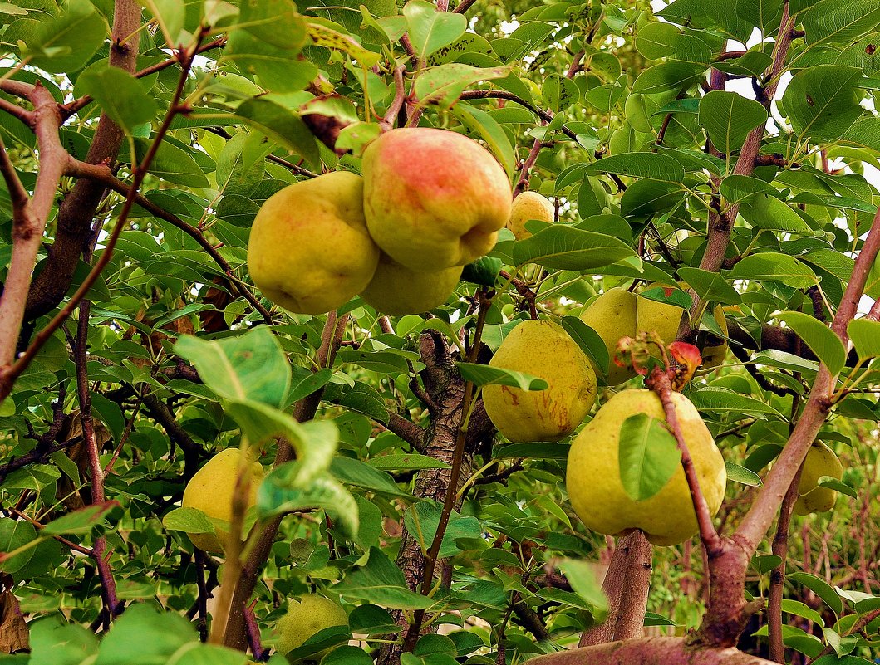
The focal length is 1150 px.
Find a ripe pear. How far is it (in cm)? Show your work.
Position in the image: (610, 490)
Edges: (569, 462), (725, 485)
Apparent size = √((725 - 569)² + (485 - 462)²) = 158 px
True size ≈ 8.6 cm
Depth = focal length × true size / apparent size = 1150 × 8.6 / 158 = 62.6 cm
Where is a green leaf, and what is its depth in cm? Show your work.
Position in the image: (570, 249)
Edges: (513, 248), (631, 249)
Apparent size = √((631 - 513)² + (249 - 248)²) = 118 px
True size ≈ 6.8 cm
Depth = focal length × true size / apparent size = 1150 × 6.8 / 118 = 66.3 cm
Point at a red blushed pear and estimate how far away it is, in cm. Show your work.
Position in the image: (433, 198)
Edges: (364, 152), (494, 238)
Apparent size = √((494 - 364)² + (238 - 152)²) = 156 px
True size ≈ 7.7 cm
Depth = focal length × true size / apparent size = 1150 × 7.7 / 156 = 56.8 cm
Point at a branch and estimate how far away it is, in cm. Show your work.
Position in the image: (282, 457)
Edges: (228, 644), (334, 314)
Apparent size = √((334 - 228)² + (644 - 314)²) = 347 px
True size ≈ 21.1 cm
Depth = focal length × true size / apparent size = 1150 × 21.1 / 347 = 69.9 cm
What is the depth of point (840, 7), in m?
0.834
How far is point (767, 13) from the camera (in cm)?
86.5
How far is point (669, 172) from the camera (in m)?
0.802
